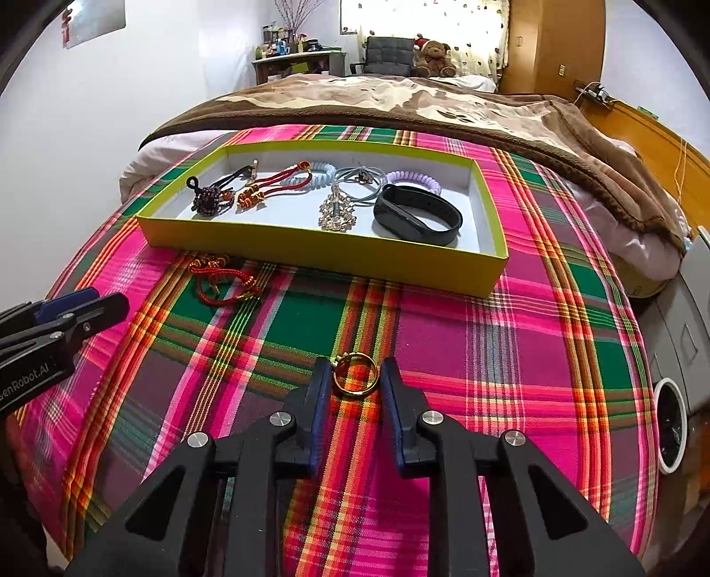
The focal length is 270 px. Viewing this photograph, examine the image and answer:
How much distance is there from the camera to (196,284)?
164 millimetres

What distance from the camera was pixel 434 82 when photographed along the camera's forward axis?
4.078 ft

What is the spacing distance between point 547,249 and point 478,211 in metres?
0.070

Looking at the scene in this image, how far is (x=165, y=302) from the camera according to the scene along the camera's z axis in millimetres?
156

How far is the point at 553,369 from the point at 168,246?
289mm

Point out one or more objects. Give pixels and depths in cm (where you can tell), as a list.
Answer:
- black wristband (417,215)
- crystal pendant (337,212): 20.3 cm
- grey cabinet (684,329)
- red knotted cord bracelet (224,280)
- dark beaded bracelet (212,202)
- yellow-green tray (311,255): 16.0 cm

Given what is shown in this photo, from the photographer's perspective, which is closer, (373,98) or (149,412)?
(149,412)

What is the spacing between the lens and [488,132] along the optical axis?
0.420 m

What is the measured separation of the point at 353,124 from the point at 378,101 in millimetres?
426

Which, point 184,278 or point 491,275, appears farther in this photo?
point 184,278

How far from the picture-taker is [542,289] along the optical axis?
15.9cm

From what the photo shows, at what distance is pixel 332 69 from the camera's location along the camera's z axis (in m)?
1.715

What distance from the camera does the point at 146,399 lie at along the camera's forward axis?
11.3cm

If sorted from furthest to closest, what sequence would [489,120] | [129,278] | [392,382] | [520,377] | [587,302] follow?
1. [489,120]
2. [129,278]
3. [587,302]
4. [520,377]
5. [392,382]

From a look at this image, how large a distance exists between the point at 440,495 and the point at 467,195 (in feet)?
0.820

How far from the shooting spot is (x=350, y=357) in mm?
133

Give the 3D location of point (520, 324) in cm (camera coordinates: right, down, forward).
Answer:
(10.2, 1.6, 14.3)

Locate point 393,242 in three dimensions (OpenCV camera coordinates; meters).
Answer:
(0.021, -0.029, 0.138)
